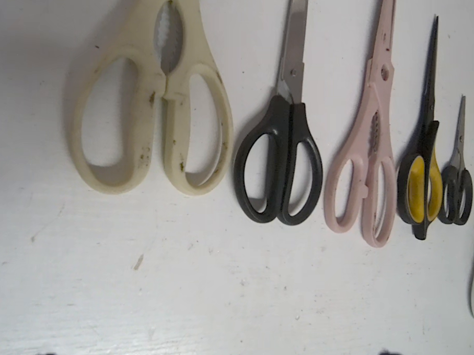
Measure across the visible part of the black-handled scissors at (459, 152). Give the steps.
Physical span ≈ 11.6 cm
Edges: (454, 223), (464, 97)
Span in the image = √((464 − 454)² + (223 − 97)²) = 126 px
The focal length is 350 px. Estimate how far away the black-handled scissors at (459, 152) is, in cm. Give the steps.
Distance from the camera = focal length × physical span / span in the image = 350 × 11.6 / 126 = 32.2 cm
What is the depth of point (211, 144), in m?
0.199
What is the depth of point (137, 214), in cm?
18.0
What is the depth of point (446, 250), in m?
0.346
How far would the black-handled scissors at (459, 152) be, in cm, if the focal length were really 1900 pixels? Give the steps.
Distance from the camera = focal length × physical span / span in the image = 1900 × 11.6 / 126 = 174.9 cm
